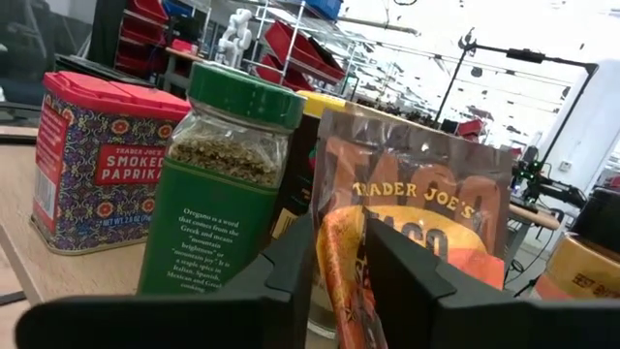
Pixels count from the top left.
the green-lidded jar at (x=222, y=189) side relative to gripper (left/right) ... left
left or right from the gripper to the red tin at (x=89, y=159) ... left
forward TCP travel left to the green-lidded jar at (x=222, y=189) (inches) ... 0.2
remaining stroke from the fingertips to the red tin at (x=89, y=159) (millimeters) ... 41
